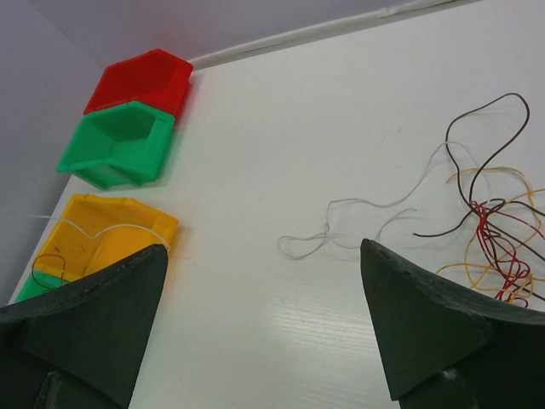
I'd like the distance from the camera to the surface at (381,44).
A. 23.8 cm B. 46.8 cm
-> B. 46.8 cm
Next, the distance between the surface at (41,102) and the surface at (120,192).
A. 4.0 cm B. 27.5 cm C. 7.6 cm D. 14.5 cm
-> B. 27.5 cm
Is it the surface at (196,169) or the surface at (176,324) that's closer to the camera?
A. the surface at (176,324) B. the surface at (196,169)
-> A. the surface at (176,324)
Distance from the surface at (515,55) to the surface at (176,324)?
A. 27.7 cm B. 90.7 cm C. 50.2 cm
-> C. 50.2 cm
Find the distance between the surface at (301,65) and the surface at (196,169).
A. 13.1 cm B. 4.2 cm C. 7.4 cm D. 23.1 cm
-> D. 23.1 cm
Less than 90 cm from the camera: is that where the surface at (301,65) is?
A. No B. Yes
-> B. Yes
